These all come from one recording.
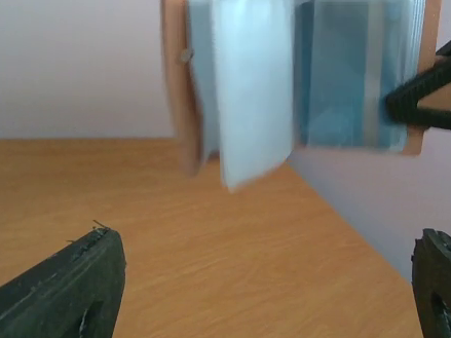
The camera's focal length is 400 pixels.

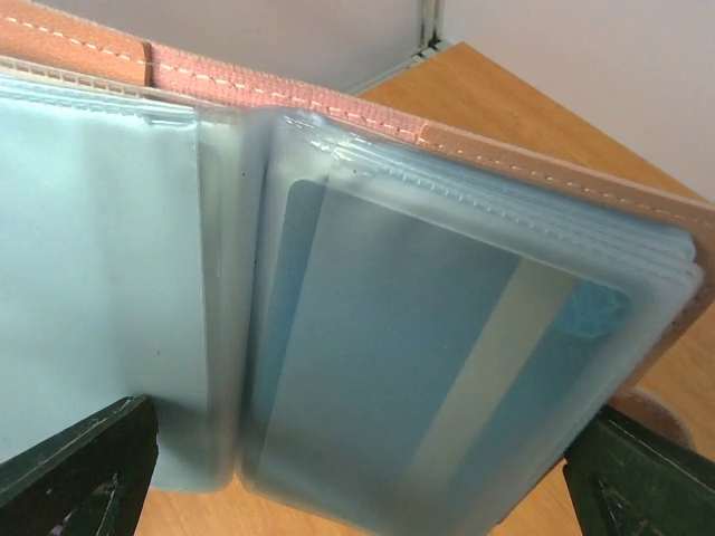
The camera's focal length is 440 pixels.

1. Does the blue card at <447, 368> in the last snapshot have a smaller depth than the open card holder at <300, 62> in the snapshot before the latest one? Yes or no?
Yes.
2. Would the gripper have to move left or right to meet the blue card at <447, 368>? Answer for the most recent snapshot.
Right.
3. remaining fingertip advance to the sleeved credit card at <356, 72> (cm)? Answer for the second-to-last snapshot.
14 cm.
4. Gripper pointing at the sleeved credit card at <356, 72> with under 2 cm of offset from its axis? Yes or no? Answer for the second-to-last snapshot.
No.
